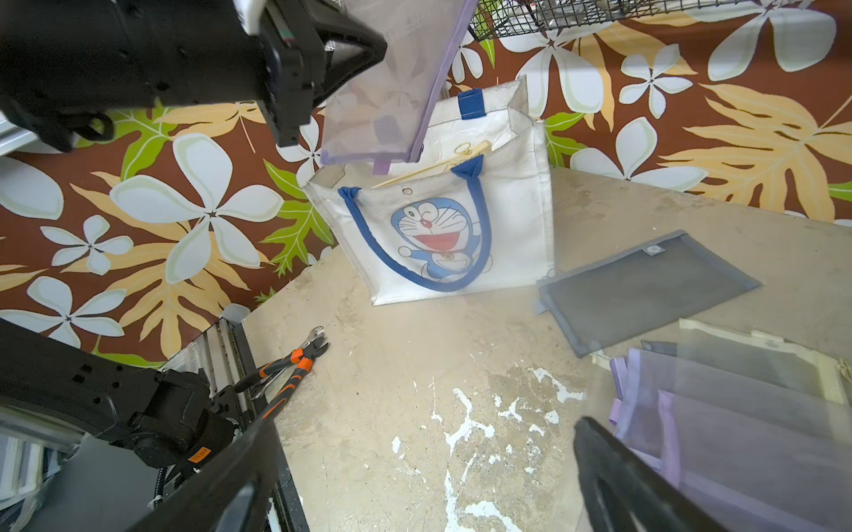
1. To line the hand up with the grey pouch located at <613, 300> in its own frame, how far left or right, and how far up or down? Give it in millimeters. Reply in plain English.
The sideways and vertical offset from the gripper's axis to the grey pouch located at <613, 300> is 255 millimeters right and 133 millimeters down.
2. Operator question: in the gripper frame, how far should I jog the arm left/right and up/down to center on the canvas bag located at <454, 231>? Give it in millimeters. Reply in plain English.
Move the gripper 38 millimeters right and 57 millimeters down.
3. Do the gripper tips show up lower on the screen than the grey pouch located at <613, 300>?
Yes.
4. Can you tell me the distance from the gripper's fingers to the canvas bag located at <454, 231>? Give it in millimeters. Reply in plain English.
332 millimeters, roughly.
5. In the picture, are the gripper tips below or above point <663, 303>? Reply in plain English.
The gripper tips appear below point <663, 303> in the picture.
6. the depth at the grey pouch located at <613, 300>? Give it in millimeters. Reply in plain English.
I'd say 406 millimeters.
